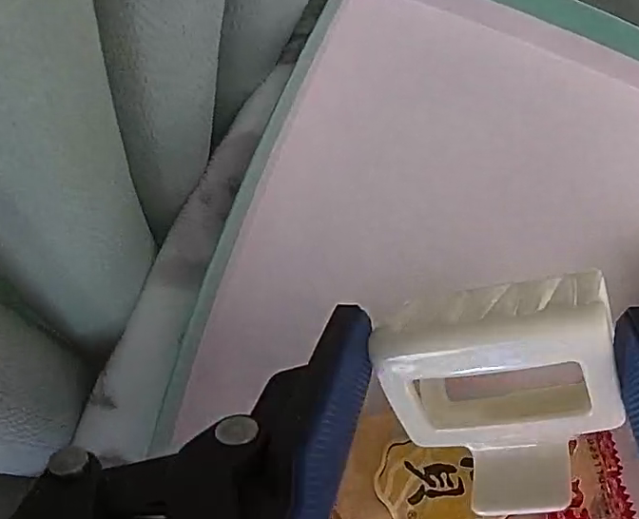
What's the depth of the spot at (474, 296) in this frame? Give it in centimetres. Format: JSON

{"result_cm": 12.4}

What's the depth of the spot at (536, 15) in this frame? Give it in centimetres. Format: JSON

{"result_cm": 22.0}

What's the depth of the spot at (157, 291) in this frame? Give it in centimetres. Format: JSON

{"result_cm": 18.3}

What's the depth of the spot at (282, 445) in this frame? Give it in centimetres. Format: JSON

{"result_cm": 8.7}

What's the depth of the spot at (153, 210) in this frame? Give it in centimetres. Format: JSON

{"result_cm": 18.7}

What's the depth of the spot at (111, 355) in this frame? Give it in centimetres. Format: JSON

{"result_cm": 17.9}

